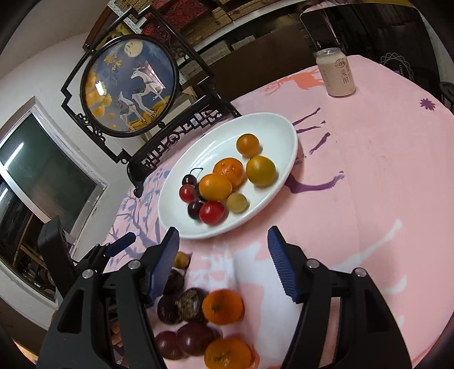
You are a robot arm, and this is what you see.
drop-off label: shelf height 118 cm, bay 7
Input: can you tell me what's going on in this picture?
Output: a black gripper is reaching over a pink tablecloth with a white bowl of fruit, more loose fruit nearby and a decorative round picture in a dark frame behind.
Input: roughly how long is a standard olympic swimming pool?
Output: 50 metres
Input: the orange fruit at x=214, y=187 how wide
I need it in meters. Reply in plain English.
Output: About 0.043 m across.
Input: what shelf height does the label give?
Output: 118 cm
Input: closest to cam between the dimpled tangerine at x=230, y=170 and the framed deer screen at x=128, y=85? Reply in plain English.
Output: Should be the dimpled tangerine.
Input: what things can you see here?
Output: fruit, a white bowl, a can, a round framed picture, a pink cloth, a black gripper
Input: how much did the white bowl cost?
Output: can't tell from the photo
